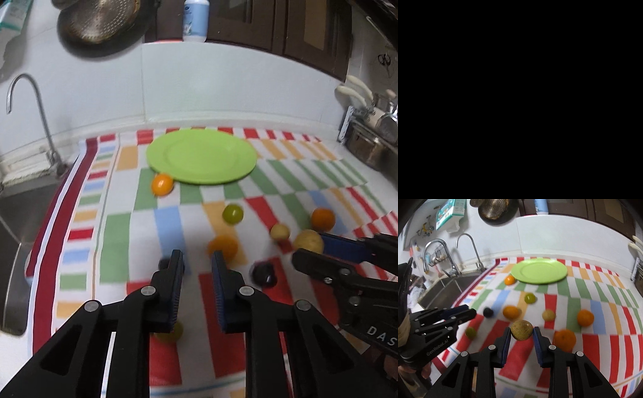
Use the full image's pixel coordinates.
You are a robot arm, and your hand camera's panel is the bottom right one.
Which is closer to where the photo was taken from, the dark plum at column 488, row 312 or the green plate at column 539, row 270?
dark plum
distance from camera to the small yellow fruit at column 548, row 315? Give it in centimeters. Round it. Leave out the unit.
19
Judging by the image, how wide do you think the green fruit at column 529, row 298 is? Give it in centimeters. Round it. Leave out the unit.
3
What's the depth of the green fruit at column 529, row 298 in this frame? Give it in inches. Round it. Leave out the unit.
9
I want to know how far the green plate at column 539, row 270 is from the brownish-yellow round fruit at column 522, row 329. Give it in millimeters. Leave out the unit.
303
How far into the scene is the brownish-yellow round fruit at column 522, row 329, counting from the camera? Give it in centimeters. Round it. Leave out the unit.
11
